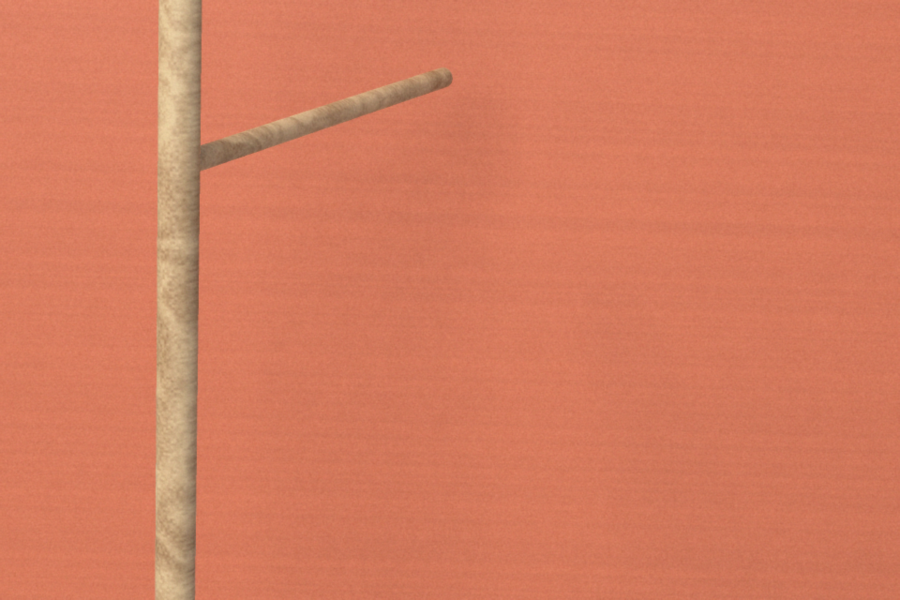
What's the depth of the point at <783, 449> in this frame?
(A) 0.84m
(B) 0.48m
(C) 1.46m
(A)
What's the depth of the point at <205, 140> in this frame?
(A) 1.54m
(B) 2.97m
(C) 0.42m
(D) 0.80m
(D)
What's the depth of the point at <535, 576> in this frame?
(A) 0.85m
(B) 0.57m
(A)
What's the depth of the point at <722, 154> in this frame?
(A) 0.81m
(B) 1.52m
(A)
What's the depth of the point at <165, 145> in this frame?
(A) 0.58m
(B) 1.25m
(A)
